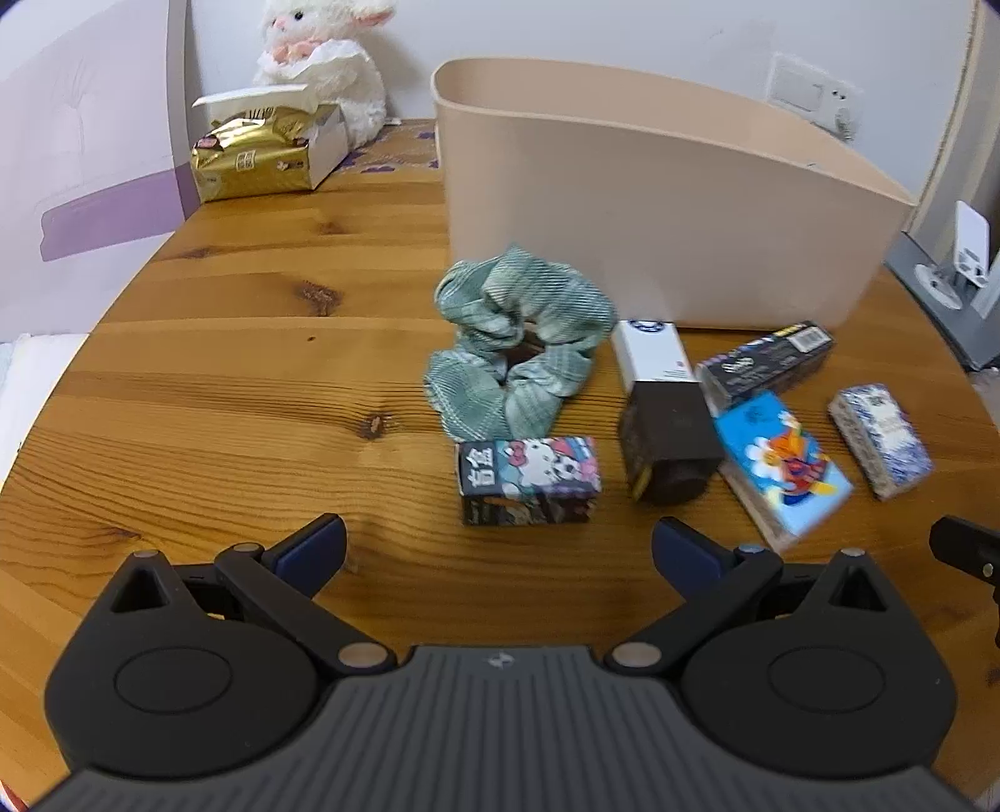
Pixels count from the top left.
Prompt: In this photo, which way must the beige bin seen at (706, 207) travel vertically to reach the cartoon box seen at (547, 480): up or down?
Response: down

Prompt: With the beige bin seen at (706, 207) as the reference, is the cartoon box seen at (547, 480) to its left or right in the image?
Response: left

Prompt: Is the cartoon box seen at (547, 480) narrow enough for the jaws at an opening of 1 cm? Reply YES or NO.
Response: NO.

